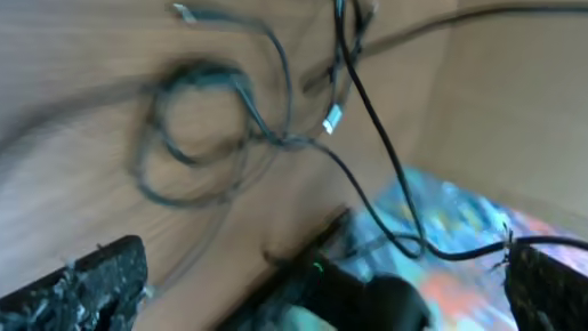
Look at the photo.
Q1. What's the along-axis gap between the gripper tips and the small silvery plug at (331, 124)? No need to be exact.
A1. approximately 316 millimeters

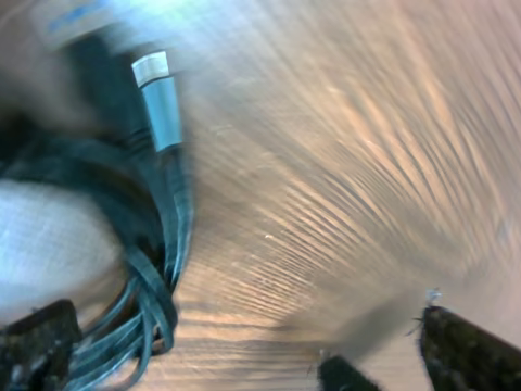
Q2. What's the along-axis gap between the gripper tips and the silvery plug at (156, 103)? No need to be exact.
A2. approximately 54 millimeters

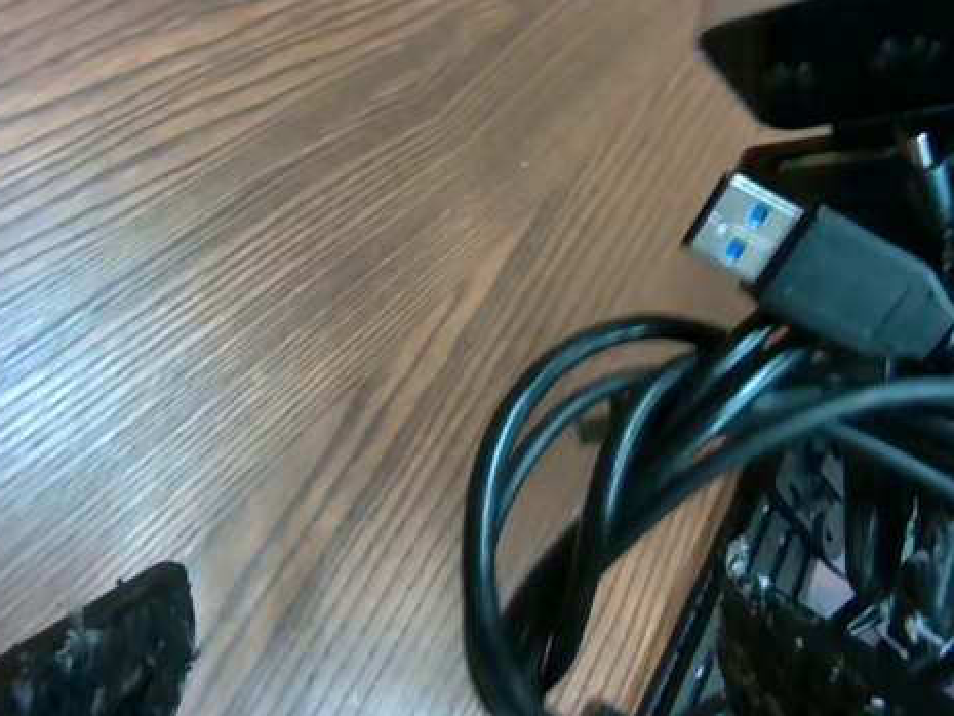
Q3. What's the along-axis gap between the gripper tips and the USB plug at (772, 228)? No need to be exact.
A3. approximately 48 millimeters

